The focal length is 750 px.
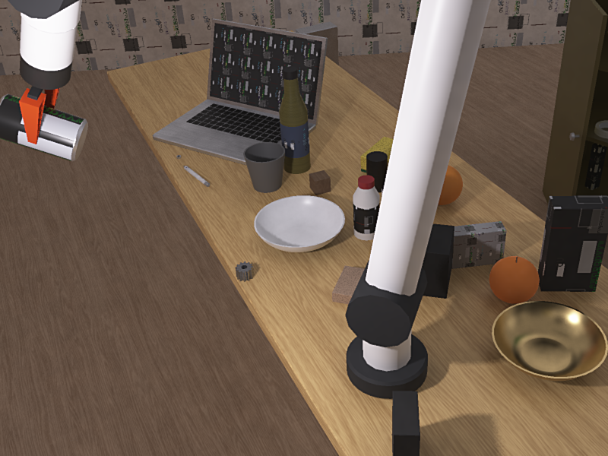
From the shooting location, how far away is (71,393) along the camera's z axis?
7.560 feet

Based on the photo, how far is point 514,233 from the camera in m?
1.410

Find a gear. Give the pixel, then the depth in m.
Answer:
(245, 271), 1.331 m

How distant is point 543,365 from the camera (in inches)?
44.45

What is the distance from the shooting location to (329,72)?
2065mm

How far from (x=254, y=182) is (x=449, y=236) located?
19.02 inches

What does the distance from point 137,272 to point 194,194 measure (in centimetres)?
127.5

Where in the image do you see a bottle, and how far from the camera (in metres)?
(365,208), 1.378 metres

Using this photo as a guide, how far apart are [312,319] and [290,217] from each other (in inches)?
11.46

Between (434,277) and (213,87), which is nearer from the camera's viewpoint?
(434,277)

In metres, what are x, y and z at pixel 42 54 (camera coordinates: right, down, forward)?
(-0.334, -0.222, 0.958)

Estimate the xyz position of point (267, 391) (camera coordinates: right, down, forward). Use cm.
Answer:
(-11.1, 49.3, 226.5)

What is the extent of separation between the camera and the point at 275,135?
175.9 cm

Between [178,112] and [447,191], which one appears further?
[178,112]

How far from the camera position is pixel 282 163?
1553 millimetres

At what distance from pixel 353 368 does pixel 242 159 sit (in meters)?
0.707

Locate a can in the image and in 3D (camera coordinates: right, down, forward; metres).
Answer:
(52, 130), at (-0.361, -0.140, 1.077)

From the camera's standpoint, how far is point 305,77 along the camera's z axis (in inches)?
69.98

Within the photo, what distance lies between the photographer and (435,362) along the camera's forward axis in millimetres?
1151

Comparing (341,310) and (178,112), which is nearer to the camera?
(341,310)
